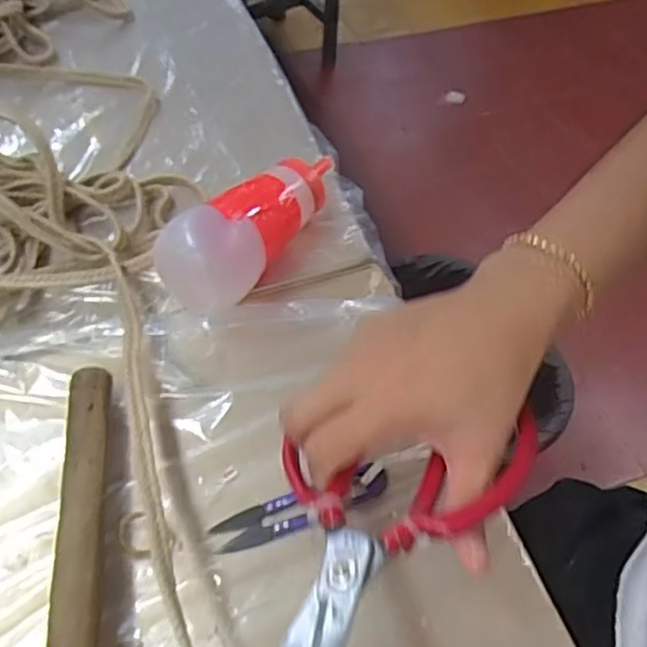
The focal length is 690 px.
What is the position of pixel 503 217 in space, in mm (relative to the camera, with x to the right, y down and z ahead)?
(444, -263, 1705)

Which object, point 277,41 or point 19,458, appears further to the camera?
point 277,41

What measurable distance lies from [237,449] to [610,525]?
0.235m

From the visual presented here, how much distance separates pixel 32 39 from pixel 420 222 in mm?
1146

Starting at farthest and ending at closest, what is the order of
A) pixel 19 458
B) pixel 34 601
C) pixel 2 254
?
pixel 2 254 → pixel 19 458 → pixel 34 601

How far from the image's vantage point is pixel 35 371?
434 millimetres

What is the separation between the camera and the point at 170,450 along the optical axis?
0.401m

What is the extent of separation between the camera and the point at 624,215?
13.67 inches

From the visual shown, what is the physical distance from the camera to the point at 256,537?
374 mm

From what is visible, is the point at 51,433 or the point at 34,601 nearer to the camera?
the point at 34,601

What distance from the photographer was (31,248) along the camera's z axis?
19.16 inches

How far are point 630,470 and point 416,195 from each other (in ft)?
2.520

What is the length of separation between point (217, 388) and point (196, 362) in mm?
21

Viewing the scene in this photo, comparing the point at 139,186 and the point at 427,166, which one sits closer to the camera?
the point at 139,186

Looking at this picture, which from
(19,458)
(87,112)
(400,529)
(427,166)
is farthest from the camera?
(427,166)

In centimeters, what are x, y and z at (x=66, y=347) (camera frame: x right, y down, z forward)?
(-16.4, 1.5, 44.0)

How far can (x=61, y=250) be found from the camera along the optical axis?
46.8 cm

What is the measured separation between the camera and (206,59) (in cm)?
62.7

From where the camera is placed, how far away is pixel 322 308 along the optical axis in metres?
0.444

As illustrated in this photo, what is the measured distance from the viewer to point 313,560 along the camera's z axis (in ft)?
1.205

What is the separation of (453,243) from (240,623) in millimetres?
1430

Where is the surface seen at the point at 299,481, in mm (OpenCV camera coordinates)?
(-11, 75, 330)

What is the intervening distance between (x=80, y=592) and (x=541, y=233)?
28.3 cm
